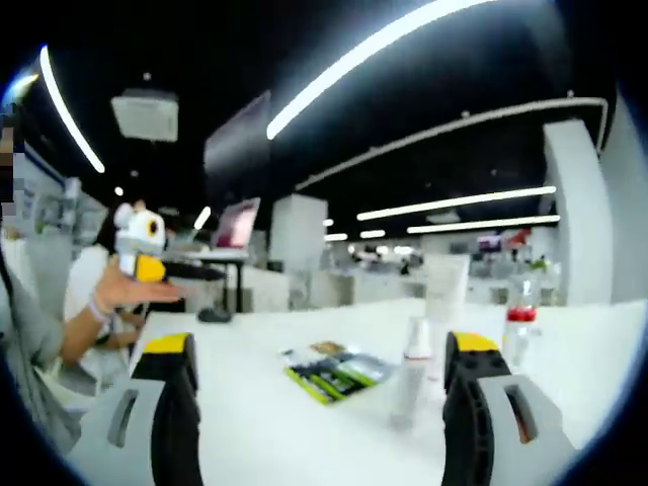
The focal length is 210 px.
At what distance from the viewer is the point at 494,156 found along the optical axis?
2.402 metres

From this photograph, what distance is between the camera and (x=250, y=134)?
80.5 centimetres

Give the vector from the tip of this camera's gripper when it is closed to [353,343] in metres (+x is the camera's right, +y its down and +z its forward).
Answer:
(0.059, 0.165, 0.302)

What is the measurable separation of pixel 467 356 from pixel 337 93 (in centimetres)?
277.4

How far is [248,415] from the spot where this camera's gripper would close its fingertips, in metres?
0.168

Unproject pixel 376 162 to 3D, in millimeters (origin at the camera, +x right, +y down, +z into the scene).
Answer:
(972, -1428, 3563)

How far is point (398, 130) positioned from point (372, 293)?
234.8 centimetres

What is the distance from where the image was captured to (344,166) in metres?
3.595

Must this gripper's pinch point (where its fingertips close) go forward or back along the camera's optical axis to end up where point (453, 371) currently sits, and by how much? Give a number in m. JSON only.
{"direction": "back", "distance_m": 0.059}

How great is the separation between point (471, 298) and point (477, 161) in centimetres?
237.7

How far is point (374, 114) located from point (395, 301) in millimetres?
2460

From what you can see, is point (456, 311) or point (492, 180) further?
point (492, 180)

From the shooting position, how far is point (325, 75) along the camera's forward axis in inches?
58.93

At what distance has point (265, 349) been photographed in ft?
1.207

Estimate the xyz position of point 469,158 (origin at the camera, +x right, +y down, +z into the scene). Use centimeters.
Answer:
(241.0, -137.6, 271.1)

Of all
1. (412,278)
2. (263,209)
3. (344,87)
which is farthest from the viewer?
(263,209)

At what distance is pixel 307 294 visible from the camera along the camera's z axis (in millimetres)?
3657

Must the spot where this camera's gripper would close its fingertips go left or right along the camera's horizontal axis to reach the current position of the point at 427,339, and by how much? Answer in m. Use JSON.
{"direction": "right", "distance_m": 0.088}

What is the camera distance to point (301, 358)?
344 millimetres

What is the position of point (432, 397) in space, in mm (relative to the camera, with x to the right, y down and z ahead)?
(145, 201, 198)

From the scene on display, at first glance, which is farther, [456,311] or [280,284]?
[280,284]

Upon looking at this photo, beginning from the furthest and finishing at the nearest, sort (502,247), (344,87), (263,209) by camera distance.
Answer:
(263,209) > (502,247) > (344,87)

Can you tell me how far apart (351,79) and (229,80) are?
1.393m

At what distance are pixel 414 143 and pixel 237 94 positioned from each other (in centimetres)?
255.9

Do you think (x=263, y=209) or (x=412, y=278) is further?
(x=263, y=209)

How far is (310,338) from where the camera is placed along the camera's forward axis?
45.5 centimetres

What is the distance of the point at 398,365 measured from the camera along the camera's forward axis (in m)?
0.314
